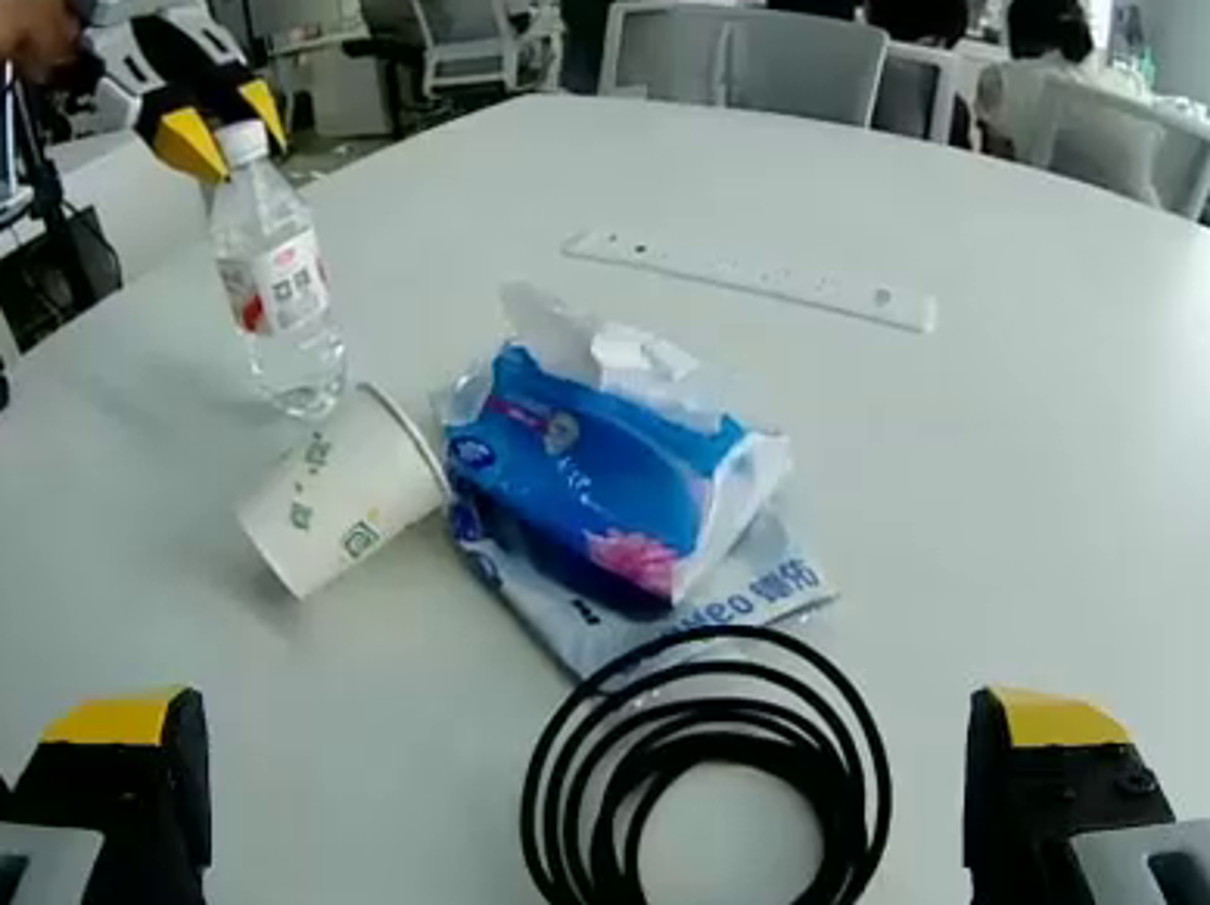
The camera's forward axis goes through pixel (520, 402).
Operator: pos of the tissue pack relative to cam, x forward, y right, z down, in millimeters
Robot: [261, 21, 27]
Operator: Where is the tipped paper cup located with respect to the camera? Answer as x, y, z in millimeters, with axes x forward, y right, z down.
Robot: [258, -94, 35]
